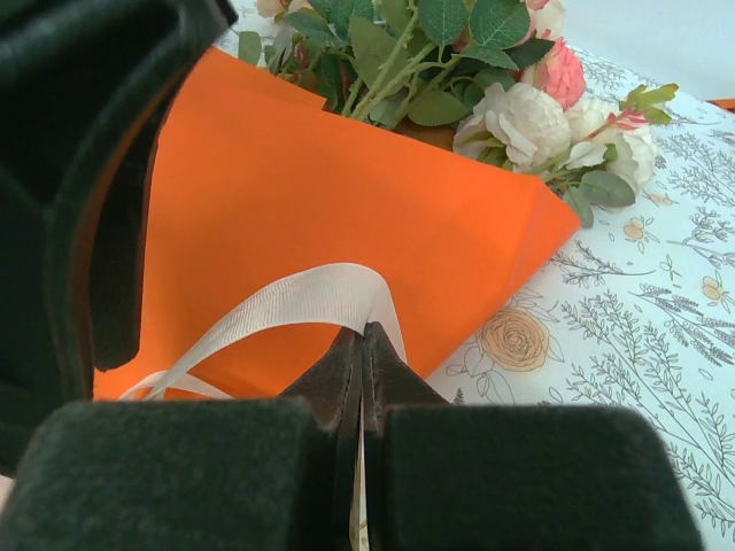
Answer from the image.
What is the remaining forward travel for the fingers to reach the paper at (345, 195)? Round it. The along-axis distance from the fingertips to the paper at (345, 195) works out to 0.09 meters.
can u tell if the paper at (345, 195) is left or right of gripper For alignment with the paper at (345, 195), the direction of travel is left.
